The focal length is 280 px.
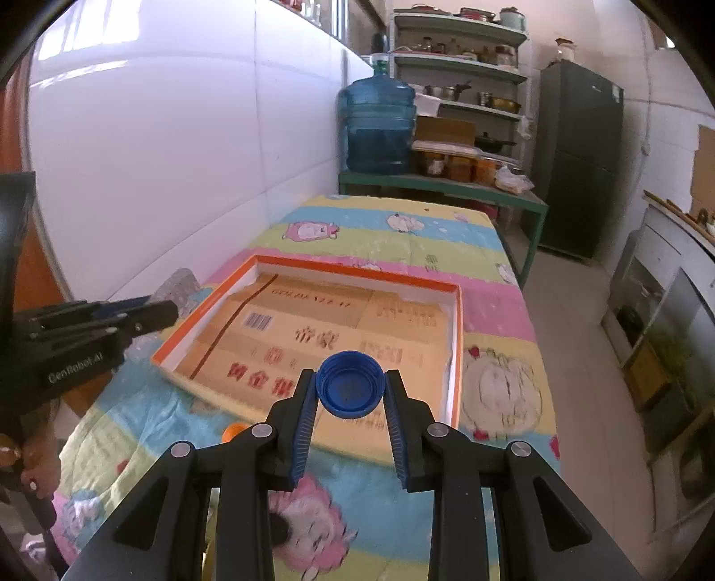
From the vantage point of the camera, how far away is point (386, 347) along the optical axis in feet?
0.938

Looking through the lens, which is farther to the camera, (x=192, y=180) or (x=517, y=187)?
(x=517, y=187)

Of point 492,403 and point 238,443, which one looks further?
point 492,403

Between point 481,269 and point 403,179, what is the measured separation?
25.04 inches

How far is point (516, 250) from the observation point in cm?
164.9

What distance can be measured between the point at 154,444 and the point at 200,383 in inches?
3.40

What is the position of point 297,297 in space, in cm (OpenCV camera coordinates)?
(-7.2, -1.0, 35.9)

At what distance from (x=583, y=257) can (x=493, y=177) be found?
1452 mm

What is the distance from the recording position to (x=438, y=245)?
19.35 inches

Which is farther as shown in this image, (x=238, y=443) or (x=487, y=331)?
(x=487, y=331)

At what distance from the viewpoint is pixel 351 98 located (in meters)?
0.807

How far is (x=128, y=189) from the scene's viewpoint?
23.9 cm

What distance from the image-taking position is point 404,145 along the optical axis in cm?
90.8

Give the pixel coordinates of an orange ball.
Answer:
(233,431)

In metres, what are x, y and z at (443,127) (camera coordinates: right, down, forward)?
(0.356, -0.703, 0.881)

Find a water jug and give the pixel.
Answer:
(380,125)

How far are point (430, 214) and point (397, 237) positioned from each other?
0.603 ft

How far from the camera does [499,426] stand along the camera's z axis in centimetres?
21.2

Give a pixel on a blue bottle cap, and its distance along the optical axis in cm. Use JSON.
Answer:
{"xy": [351, 385], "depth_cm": 11.9}

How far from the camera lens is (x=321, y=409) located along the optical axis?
0.768 feet
